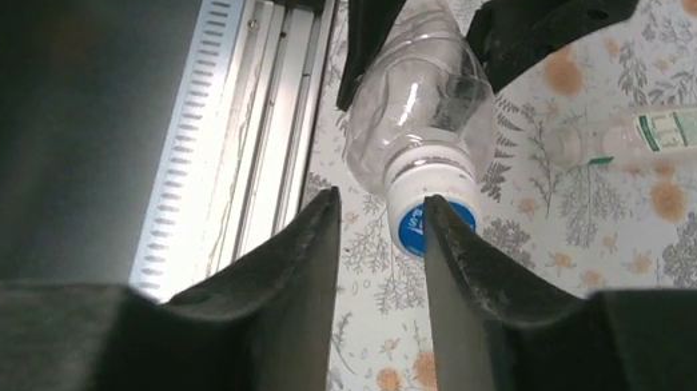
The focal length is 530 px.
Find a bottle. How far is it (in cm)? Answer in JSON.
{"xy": [421, 126], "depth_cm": 18.5}
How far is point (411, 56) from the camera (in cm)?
20.2
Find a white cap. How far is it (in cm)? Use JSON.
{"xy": [427, 171], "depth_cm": 16.4}
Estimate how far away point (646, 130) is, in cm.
51.2
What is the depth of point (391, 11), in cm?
20.7
